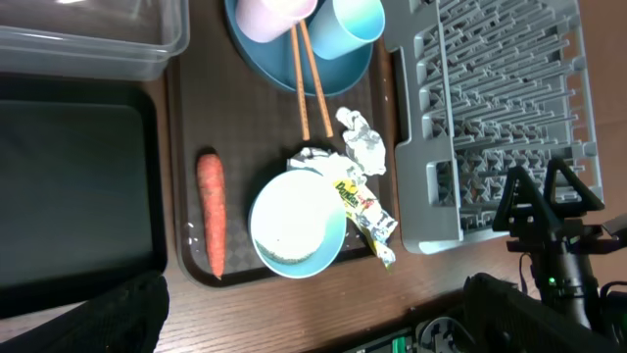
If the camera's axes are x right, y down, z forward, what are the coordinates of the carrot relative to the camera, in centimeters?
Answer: -11.0, -1.2, 33.0
